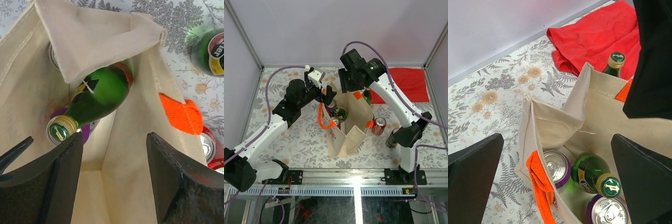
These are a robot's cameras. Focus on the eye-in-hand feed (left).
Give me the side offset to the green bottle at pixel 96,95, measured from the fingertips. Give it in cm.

2.5 centimetres left

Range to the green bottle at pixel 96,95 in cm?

about 29.3 centimetres

